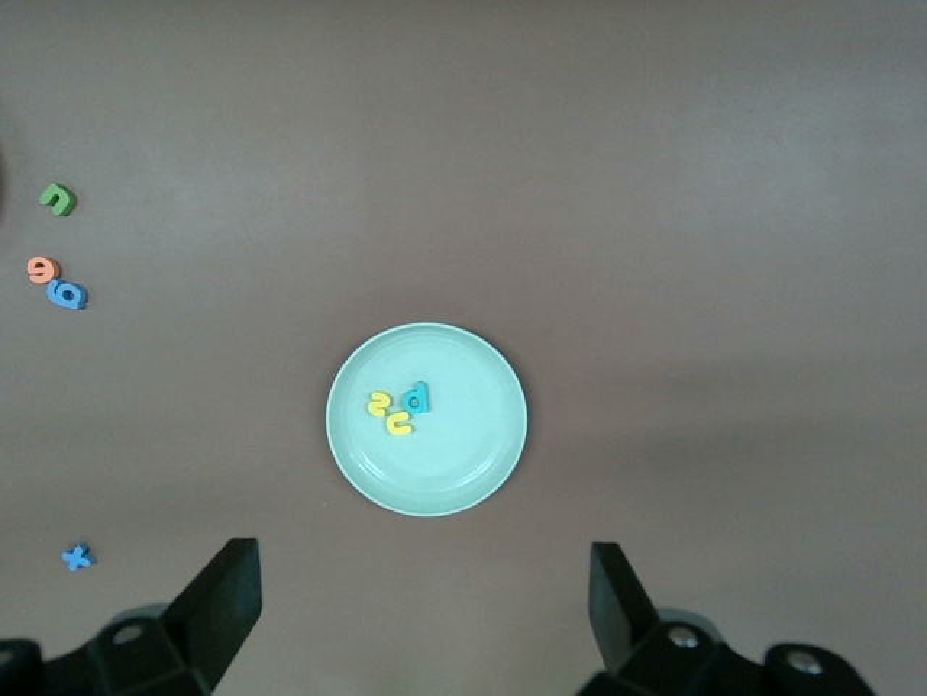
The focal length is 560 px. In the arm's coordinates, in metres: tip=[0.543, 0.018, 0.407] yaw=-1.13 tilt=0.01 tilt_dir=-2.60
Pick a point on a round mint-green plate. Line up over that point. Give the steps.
Round mint-green plate: pixel (436, 470)
Where the gripper would land: (451, 357)
Gap right in the image ≈ -0.017 m
Gap up in the image ≈ -0.119 m
Image right, in the arm's axes = (cos(yaw), sin(yaw)) = (cos(-1.13), sin(-1.13)) = (0.427, -0.904)
Image up, in the arm's axes = (-sin(yaw), cos(yaw)) = (0.904, 0.427)
Move = gap right × image right + gap up × image up = -0.017 × (0.427, -0.904) + (-0.119) × (0.904, 0.427) = (-0.115, -0.035) m
Target = tip + move = (0.543, 0.018) + (-0.115, -0.035) = (0.428, -0.017) m
Length of the move = √((-0.115)² + (-0.035)²) = 0.120 m
Lined up before the move (within 0.02 m)? 0.120 ≥ 0.02, so no
